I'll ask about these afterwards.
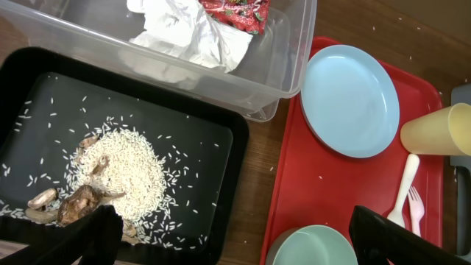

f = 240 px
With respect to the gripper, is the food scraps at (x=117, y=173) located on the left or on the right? left
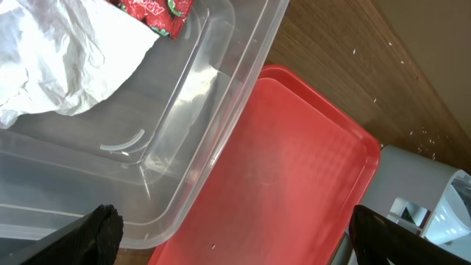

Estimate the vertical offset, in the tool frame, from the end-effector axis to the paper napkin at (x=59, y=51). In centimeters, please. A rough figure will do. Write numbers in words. up by five centimetres
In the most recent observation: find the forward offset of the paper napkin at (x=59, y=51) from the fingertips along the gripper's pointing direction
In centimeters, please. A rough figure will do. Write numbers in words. nine centimetres
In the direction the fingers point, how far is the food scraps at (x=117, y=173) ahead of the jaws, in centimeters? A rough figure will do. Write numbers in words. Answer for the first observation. sixteen centimetres
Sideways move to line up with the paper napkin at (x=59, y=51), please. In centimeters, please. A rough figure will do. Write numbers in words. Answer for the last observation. left by eleven centimetres
